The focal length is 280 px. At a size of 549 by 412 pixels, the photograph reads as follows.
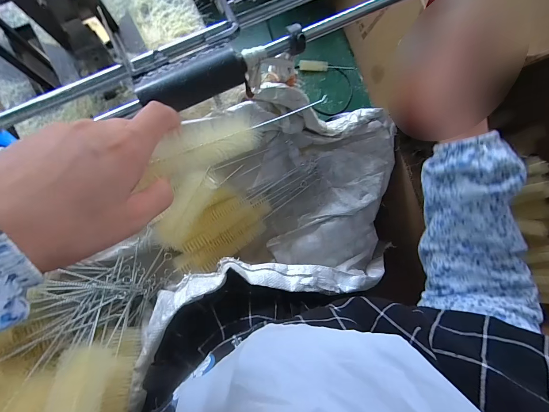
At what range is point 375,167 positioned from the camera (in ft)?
1.49

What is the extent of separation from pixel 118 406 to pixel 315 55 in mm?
1147

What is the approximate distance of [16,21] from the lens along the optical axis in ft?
1.33

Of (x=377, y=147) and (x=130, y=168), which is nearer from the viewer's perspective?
(x=130, y=168)

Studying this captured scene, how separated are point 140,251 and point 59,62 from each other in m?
0.30

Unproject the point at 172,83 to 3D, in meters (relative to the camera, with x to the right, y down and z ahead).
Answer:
(-0.113, -0.136, 0.305)

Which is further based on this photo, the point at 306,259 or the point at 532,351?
the point at 306,259

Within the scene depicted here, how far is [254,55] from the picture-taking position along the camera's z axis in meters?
0.33

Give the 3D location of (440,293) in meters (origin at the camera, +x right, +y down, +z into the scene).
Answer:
(0.190, 0.101, 0.315)

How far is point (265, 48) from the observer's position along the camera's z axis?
1.099 feet

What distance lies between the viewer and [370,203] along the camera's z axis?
46.0cm

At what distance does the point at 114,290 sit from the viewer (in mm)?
371

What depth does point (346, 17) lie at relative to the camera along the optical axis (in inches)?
13.94

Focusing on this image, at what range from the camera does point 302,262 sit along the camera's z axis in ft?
1.46

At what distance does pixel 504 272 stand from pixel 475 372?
137 mm

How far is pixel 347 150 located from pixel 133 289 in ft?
1.28

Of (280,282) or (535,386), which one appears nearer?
(535,386)

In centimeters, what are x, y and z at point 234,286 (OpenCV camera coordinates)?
(-5.3, 10.7, 36.7)

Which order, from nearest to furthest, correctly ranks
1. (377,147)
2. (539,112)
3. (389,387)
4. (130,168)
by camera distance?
(130,168) < (389,387) < (377,147) < (539,112)

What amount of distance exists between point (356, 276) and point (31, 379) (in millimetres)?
382

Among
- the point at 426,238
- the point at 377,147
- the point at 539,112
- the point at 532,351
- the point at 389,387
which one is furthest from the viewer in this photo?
the point at 539,112

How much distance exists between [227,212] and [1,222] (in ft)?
0.99

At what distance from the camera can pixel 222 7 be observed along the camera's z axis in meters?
0.33
